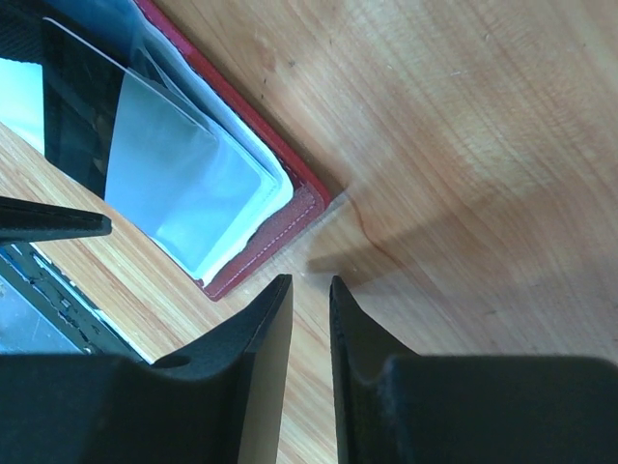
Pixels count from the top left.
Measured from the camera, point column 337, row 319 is 10 cm away.
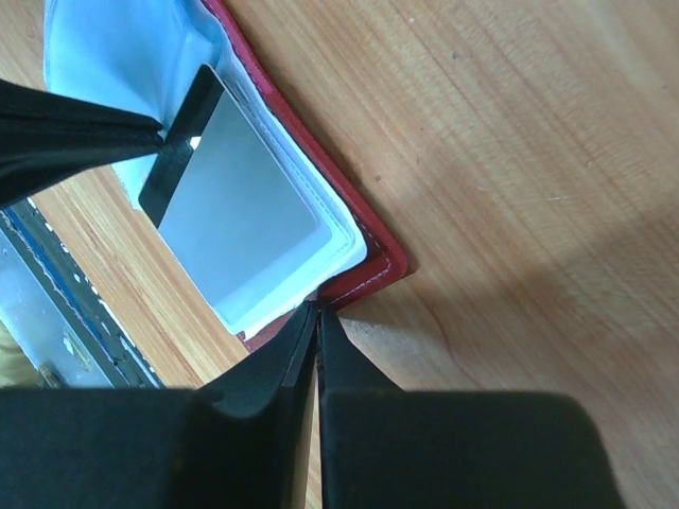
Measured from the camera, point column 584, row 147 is 8 cm away.
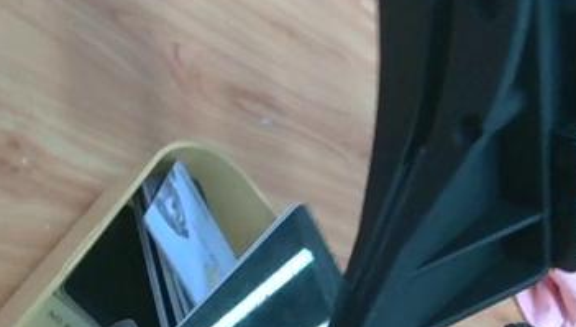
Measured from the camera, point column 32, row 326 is 23 cm away.
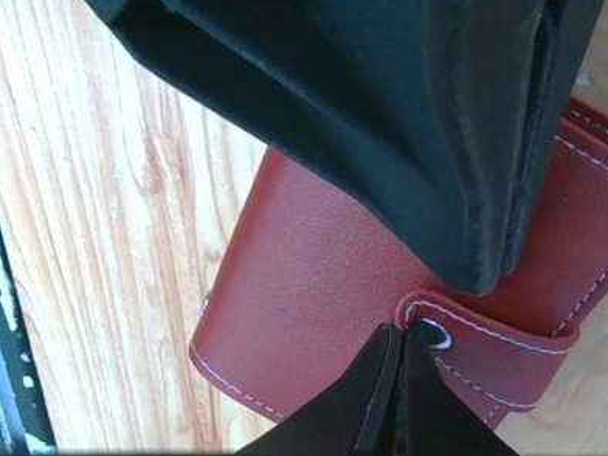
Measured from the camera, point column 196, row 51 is 11 cm away.
